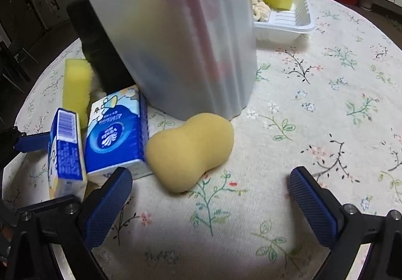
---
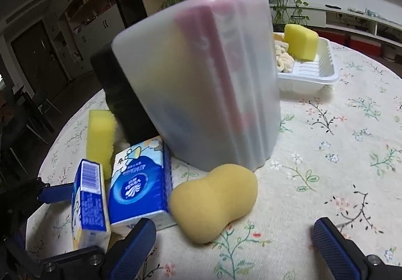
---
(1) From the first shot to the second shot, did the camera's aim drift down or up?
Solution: Up.
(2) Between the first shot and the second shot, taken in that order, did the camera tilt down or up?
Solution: Up.
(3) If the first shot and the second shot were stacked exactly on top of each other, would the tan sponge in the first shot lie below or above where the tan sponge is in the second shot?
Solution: Above.
